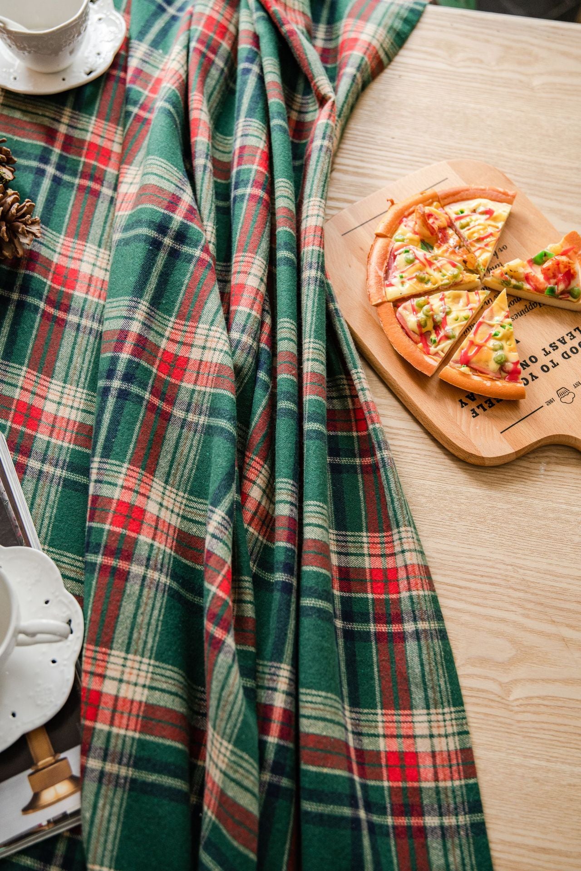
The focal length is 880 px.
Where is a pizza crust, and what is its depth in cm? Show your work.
Pixel: (483, 384)
Edges: (440, 374), (524, 394)
Size in the image = √((524 − 440)² + (394 − 374)²) = 86 px
True size ≈ 7.1 cm
Distance from the camera = focal length × true size / size in the image = 880 × 7.1 / 86 = 72.7 cm
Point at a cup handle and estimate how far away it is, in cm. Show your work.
Pixel: (42, 632)
Edges: (17, 636), (71, 628)
Size in the image = √((71 − 17)² + (636 − 628)²) = 55 px
True size ≈ 3.6 cm
Distance from the camera = focal length × true size / size in the image = 880 × 3.6 / 55 = 57.6 cm
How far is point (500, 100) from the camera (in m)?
0.856
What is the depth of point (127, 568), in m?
0.615
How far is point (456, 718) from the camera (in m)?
0.619
